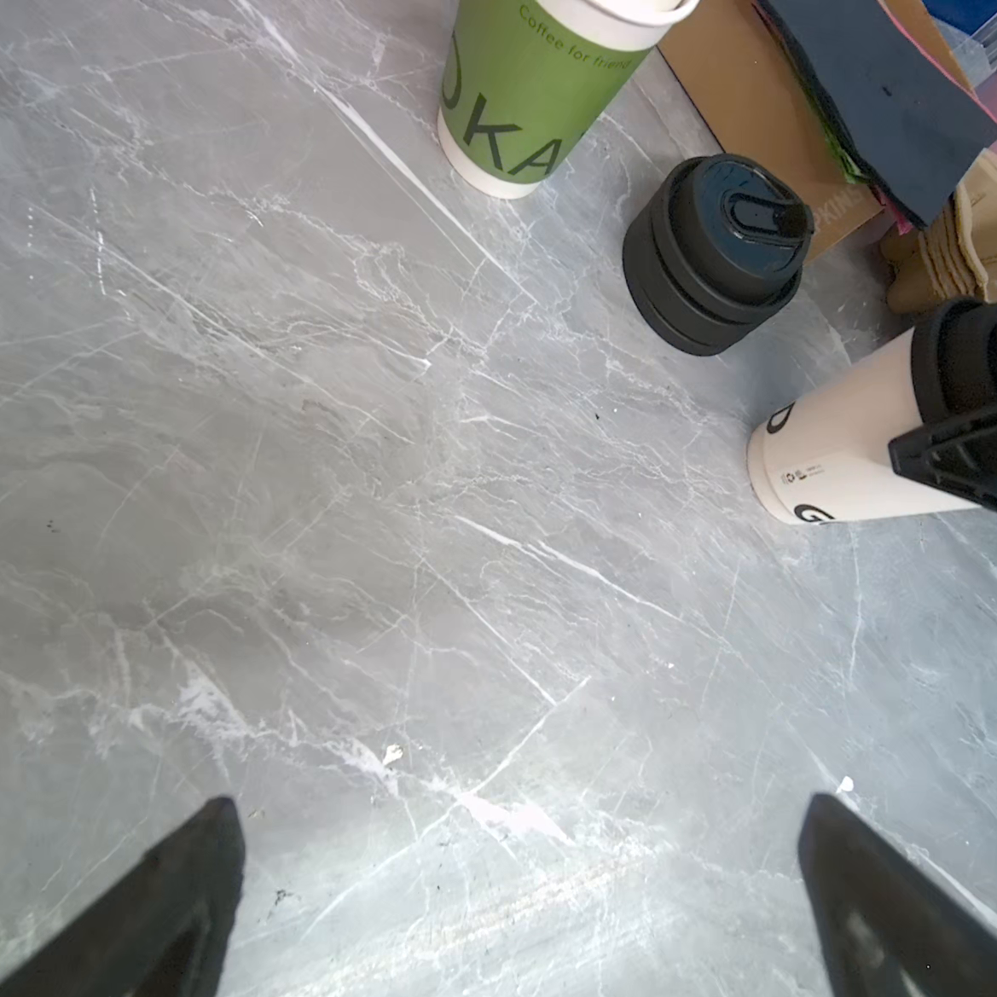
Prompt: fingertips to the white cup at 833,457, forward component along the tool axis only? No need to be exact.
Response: 200 millimetres

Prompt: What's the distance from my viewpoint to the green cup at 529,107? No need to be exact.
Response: 239 millimetres

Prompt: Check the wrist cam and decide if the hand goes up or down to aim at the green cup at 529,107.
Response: up

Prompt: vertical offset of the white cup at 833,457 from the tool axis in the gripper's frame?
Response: 22 millimetres down

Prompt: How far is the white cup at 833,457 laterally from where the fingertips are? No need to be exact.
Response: 157 millimetres right

